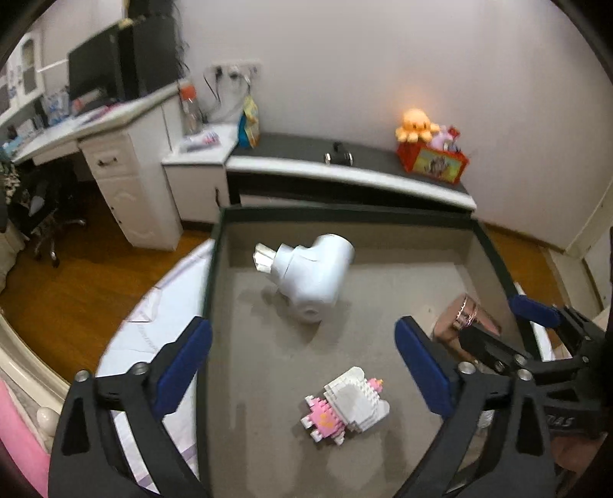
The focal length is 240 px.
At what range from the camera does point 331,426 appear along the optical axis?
12.1 centimetres

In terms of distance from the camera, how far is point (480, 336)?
0.103m

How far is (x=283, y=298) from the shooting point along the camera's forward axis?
0.658ft

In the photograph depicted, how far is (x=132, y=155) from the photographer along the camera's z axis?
64.4 centimetres

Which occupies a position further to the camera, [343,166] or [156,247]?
[156,247]

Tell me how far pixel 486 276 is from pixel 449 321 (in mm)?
96

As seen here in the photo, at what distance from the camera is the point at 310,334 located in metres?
0.182

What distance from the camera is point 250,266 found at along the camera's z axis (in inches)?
8.56

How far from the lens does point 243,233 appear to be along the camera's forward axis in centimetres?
20.5

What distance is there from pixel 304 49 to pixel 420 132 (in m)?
0.637

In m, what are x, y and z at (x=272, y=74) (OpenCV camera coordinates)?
(-0.130, -0.822, 0.862)

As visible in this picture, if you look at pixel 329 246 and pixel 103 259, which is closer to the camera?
pixel 329 246

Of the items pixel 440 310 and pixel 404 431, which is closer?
pixel 404 431

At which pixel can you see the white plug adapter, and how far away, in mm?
(313, 275), 158 mm

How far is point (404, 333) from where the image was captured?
3.81 inches

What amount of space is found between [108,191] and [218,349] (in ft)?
3.418

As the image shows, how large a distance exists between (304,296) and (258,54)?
3.724 feet

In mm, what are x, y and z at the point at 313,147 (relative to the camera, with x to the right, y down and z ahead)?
(58, -485, 1018)
